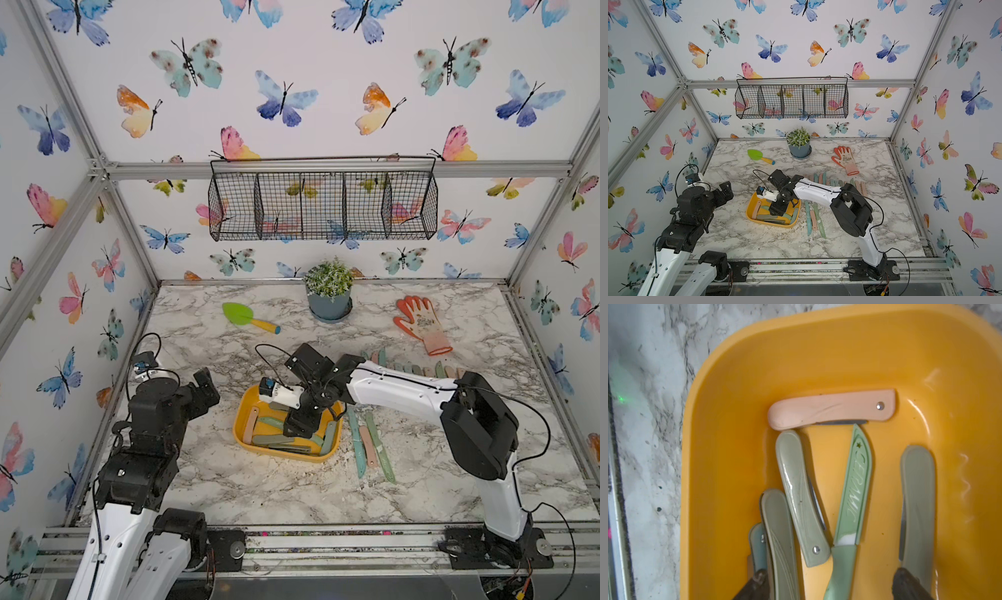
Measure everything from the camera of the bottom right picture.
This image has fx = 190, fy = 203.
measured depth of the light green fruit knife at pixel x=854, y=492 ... 5.5 in
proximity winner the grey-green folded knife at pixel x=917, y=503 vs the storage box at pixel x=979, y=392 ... the storage box
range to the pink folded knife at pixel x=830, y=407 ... 5.6 in
